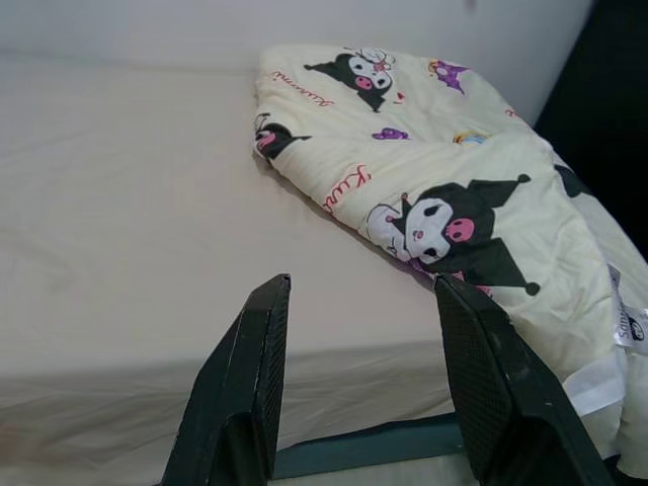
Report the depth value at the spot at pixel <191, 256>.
Approximately 59 cm
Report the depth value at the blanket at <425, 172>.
Approximately 64 cm
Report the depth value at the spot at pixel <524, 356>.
Approximately 7 cm
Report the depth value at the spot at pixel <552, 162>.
Approximately 64 cm
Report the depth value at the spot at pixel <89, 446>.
Approximately 53 cm
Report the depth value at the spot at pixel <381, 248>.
Approximately 65 cm
